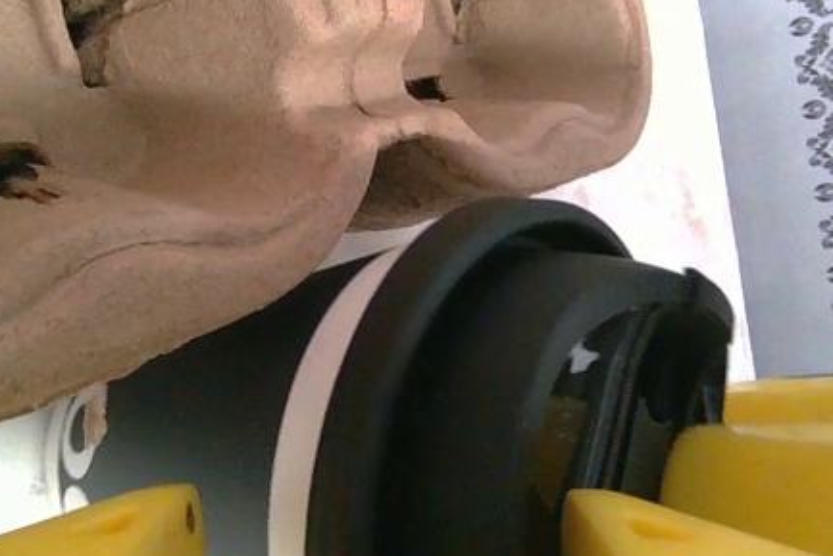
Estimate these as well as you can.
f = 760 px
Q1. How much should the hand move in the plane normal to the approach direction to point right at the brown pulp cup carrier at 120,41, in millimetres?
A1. Left: 45 millimetres / up: 47 millimetres

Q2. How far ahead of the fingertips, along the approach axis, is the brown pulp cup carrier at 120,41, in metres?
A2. 0.063 metres

